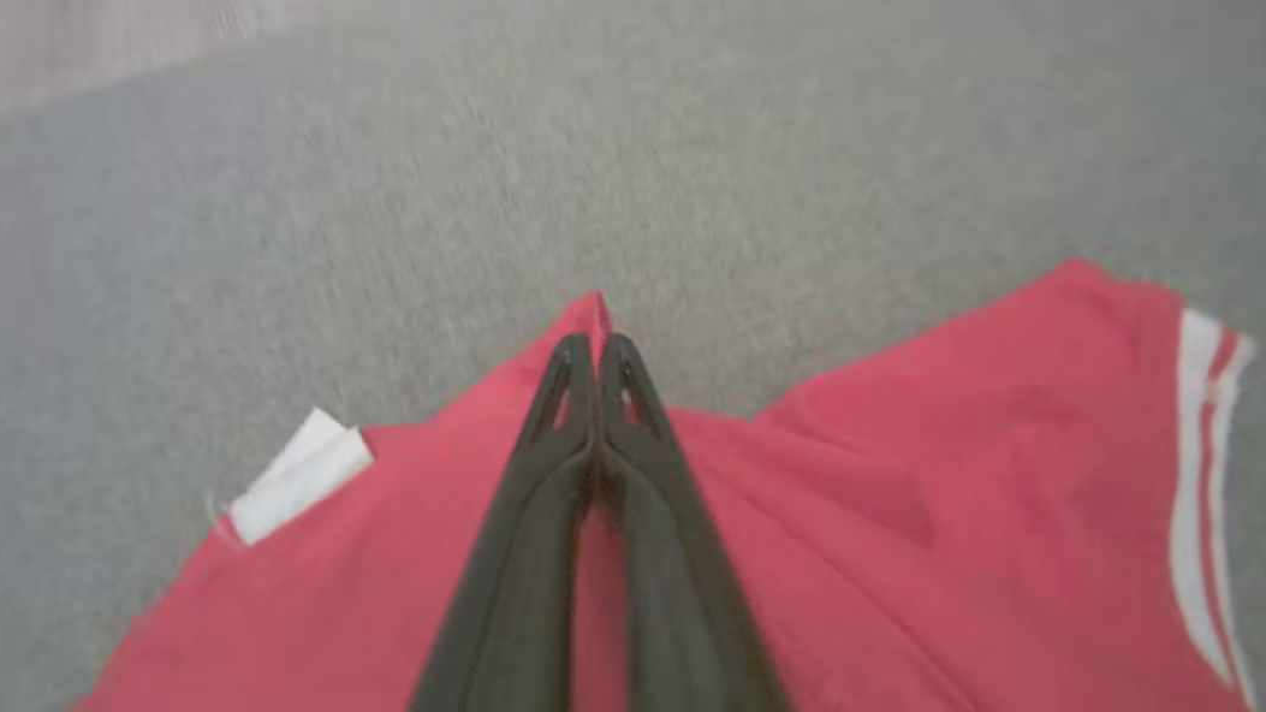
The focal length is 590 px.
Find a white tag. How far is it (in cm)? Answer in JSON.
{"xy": [299, 474], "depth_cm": 15.0}
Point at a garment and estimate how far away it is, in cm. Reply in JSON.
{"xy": [905, 521], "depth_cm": 13.6}
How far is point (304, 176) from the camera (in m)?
0.19
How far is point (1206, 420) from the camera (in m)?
0.15
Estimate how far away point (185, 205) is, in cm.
18.8
